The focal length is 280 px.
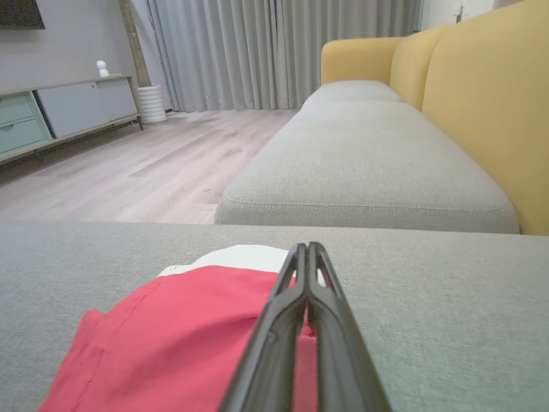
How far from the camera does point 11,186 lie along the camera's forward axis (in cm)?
177.6

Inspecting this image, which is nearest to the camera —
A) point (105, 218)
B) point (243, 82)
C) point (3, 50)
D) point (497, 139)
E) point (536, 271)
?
point (536, 271)

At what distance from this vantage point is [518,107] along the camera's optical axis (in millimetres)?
500

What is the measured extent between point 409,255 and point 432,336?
107 millimetres

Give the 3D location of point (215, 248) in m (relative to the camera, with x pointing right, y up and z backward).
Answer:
(-0.064, -0.047, -0.315)

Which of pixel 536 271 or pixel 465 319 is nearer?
pixel 465 319

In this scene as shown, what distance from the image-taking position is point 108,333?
0.164 meters

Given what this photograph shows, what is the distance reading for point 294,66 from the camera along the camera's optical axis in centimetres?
331.6

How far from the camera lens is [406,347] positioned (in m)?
0.175

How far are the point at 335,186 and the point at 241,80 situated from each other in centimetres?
338.0

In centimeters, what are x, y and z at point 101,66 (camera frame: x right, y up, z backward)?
(-151.0, 121.8, -269.2)

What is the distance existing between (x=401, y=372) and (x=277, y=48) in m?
3.630

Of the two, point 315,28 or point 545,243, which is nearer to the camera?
point 545,243

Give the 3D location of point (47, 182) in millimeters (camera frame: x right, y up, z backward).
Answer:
(-1324, 135, -1772)

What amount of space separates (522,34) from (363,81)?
1.812 m

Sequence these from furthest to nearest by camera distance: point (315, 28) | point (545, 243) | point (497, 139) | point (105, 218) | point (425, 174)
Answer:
point (315, 28), point (105, 218), point (497, 139), point (425, 174), point (545, 243)

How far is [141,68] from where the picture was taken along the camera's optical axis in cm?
305.2

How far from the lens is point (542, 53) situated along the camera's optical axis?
1.461ft

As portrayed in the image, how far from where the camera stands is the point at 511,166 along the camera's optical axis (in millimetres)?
501

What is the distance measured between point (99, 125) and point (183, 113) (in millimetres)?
1404

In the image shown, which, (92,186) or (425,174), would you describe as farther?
(92,186)

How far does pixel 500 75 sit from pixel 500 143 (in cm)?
16.3

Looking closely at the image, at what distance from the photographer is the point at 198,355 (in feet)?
0.448
